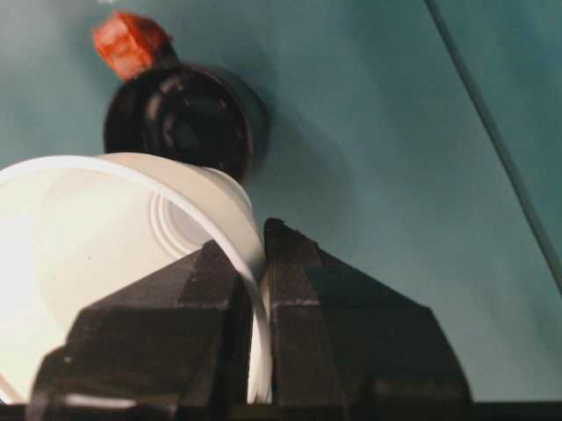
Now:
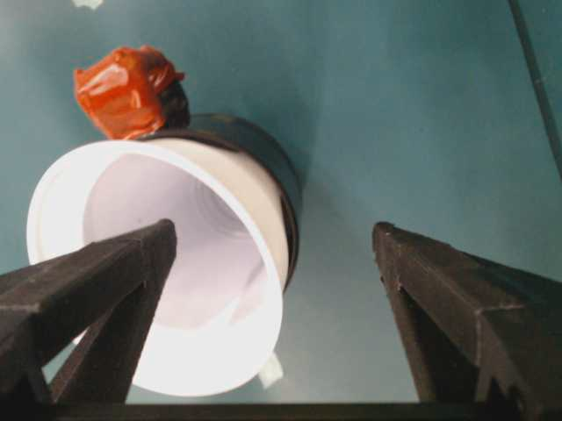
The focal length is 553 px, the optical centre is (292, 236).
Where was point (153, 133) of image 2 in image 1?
[148, 68]
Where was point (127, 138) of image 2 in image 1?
[131, 72]
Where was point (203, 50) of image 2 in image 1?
[187, 22]
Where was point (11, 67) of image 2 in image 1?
[57, 52]
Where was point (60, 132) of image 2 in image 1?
[93, 95]
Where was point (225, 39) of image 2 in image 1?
[202, 11]
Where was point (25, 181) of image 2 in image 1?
[71, 135]
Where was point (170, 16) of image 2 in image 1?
[162, 0]
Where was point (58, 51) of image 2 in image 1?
[87, 35]
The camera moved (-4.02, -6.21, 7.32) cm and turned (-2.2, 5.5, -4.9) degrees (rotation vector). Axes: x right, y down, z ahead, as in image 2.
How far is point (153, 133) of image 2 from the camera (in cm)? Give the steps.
Same point in image 1: (148, 68)
Lens distortion: small
With the camera's turn undone = (148, 68) rotated by (2.2, -5.5, 4.9) degrees = (104, 25)
Parallax in y = 25 - 133 = -108 px
Pixels from centre = 25 - 236 = -211 px
Depth = (focal length × move down - pixels from centre × move ahead) / parallax = (553 × (-6.21) - (-211) × 7.32) / (-108) = (-3434.13 - (-1544.52)) / (-108) = -1889.61 / (-108) = 17.5 cm
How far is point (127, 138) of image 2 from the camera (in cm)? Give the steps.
Same point in image 1: (131, 72)
Lens distortion: small
With the camera's turn undone = (131, 72) rotated by (2.2, -5.5, 4.9) degrees = (86, 27)
Parallax in y = 27 - 138 = -111 px
Pixels from centre = 27 - 236 = -209 px
Depth = (focal length × move down - pixels from centre × move ahead) / parallax = (553 × (-6.21) - (-209) × 7.32) / (-111) = (-3434.13 - (-1529.88)) / (-111) = -1904.25 / (-111) = 17.2 cm
